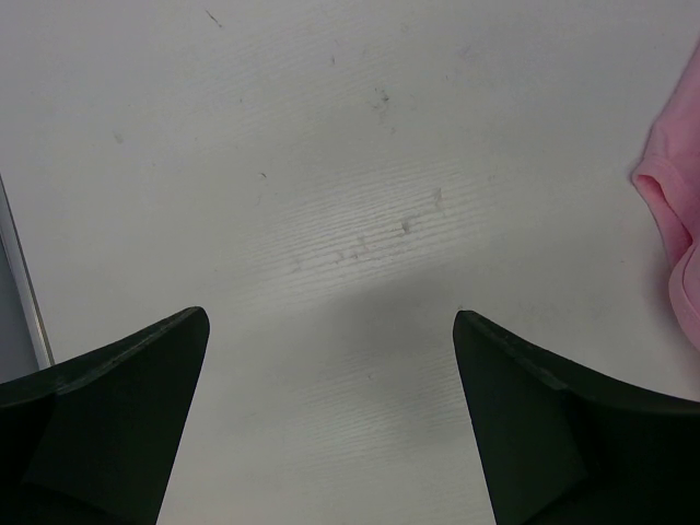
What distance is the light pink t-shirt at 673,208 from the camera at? Approximately 10.0 inches.
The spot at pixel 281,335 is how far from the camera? The camera is 11.5 inches from the spot at pixel 281,335.
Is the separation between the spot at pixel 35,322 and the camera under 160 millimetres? nope
